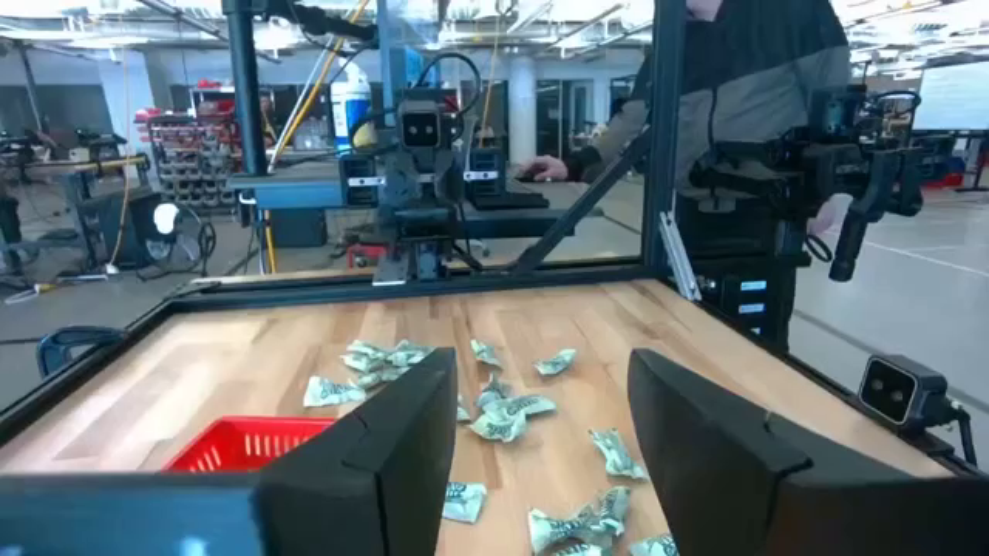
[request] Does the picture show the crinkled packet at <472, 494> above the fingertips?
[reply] no
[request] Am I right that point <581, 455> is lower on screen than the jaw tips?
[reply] yes
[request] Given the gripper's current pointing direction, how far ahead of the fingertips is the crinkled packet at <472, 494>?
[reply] about 13.9 centimeters
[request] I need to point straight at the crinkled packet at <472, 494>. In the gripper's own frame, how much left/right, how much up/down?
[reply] 2.7 centimeters left; 16.5 centimeters down
